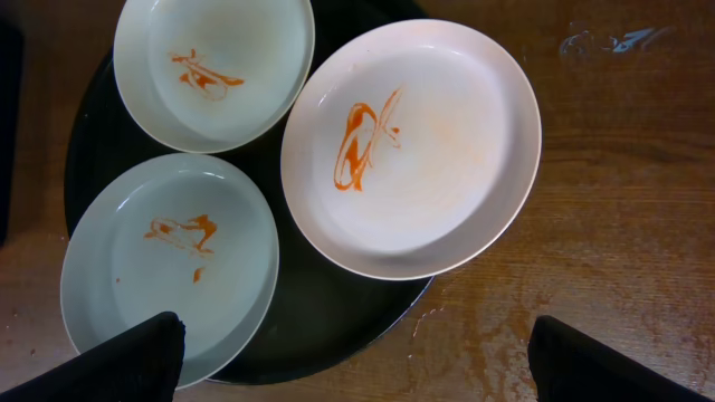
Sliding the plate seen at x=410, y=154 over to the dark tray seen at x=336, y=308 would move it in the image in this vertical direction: down.
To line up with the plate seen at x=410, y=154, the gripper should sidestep right.
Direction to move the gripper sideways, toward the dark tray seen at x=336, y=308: left.
